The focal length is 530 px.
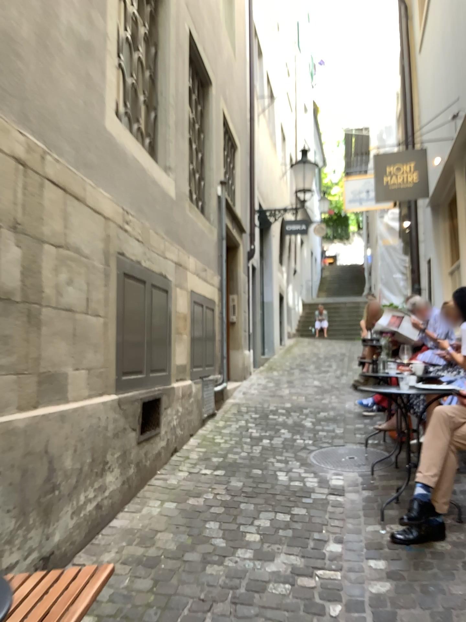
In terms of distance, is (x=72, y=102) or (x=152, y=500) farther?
(x=152, y=500)

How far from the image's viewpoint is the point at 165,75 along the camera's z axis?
4539 mm

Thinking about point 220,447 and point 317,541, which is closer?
point 317,541

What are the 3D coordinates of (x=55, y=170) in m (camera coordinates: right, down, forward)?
(-0.86, -0.67, 2.56)

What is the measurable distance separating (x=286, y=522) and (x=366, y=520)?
464mm

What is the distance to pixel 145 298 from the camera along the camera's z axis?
379 cm

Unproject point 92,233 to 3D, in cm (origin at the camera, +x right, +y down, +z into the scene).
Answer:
(-80, -43, 296)

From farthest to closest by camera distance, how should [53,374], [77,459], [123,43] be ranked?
[123,43] > [77,459] > [53,374]

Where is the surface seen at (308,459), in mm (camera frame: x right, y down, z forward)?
(596, 1203, 4230)

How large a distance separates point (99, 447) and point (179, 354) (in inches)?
70.9

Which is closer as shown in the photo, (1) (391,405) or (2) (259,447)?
(1) (391,405)

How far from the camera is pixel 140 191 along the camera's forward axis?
3.81m

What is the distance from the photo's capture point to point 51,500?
2400 mm

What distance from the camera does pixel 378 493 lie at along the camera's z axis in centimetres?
344

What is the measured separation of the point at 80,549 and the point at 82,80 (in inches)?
96.9

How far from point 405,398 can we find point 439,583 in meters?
1.76

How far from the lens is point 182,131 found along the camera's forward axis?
4.69 m

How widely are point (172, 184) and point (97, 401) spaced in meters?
2.29

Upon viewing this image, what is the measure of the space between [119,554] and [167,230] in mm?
2597

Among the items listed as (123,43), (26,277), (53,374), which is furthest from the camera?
(123,43)

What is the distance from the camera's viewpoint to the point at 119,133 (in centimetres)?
347

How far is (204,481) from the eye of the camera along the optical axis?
373 cm

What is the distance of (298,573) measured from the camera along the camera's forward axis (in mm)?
2482
